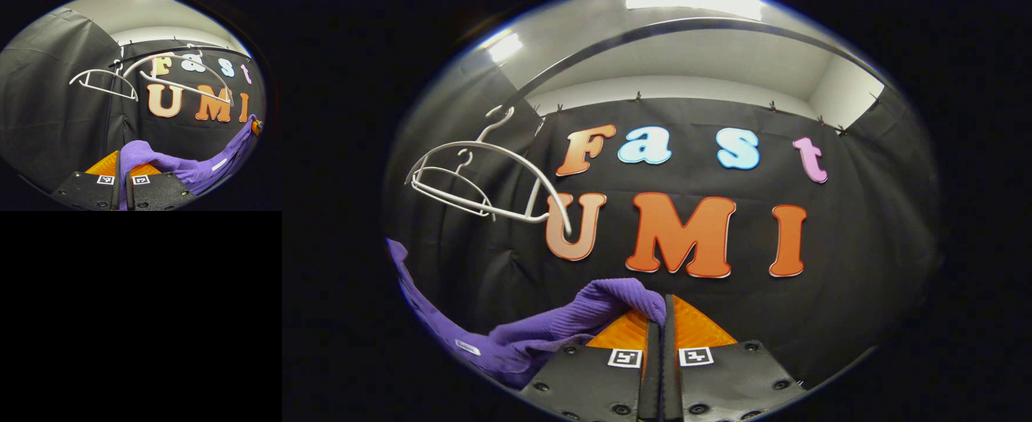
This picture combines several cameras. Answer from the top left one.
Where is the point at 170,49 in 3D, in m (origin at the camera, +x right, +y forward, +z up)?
(0.115, 0.263, 0.219)

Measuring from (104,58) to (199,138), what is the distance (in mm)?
1082

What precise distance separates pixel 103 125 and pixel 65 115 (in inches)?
14.34

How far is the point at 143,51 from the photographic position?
865 millimetres

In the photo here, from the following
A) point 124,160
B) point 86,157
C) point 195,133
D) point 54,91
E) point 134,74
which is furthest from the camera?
point 134,74

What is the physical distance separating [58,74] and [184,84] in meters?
0.850

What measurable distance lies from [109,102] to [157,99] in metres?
0.490

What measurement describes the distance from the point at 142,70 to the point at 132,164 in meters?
0.910

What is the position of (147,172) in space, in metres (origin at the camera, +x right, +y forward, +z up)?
(0.012, 0.076, -0.079)

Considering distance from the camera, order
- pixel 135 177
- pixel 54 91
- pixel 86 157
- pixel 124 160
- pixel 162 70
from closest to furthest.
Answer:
pixel 135 177
pixel 124 160
pixel 54 91
pixel 86 157
pixel 162 70

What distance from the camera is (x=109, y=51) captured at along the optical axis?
0.735 metres

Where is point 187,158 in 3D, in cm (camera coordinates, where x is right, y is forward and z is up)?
(41.3, 59.9, -49.1)

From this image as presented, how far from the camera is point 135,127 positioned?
900 millimetres

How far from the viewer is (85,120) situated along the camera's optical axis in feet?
1.734

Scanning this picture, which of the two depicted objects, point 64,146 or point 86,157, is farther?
point 86,157

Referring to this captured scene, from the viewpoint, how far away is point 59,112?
342mm

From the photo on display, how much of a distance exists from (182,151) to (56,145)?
2.876ft

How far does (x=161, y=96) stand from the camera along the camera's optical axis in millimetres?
795

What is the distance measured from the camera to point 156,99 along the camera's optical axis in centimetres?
81.6

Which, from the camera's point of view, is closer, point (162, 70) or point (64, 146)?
point (64, 146)

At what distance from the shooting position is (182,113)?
0.699 metres

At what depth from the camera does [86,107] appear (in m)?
0.539

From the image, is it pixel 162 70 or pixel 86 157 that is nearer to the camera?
pixel 86 157
